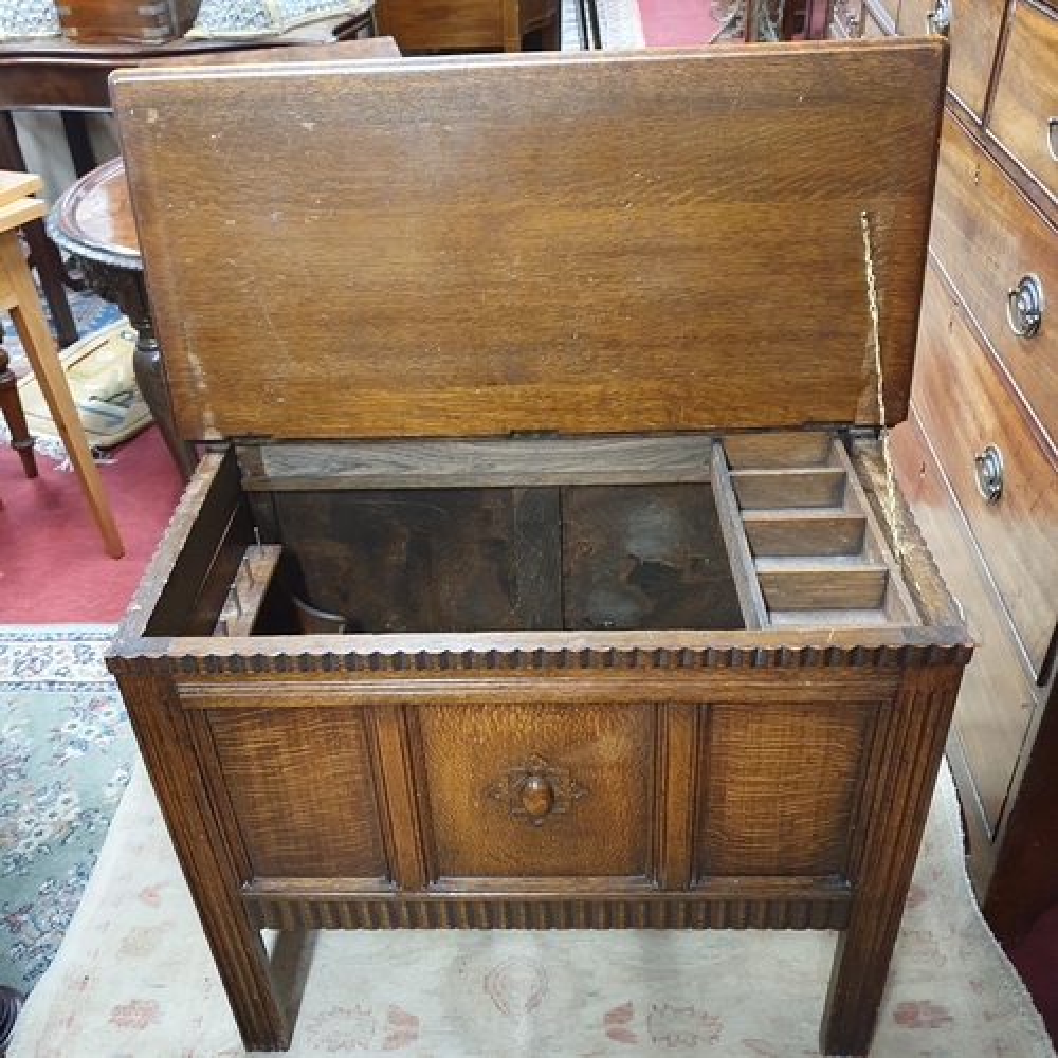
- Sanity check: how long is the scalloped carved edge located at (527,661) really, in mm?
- About 710 mm
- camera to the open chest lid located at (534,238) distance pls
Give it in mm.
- About 1593 mm
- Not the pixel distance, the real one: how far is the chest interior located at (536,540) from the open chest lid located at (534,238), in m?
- About 0.369 m
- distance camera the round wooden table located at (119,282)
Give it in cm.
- About 216.8 cm
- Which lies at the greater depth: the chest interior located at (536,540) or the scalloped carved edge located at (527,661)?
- The chest interior
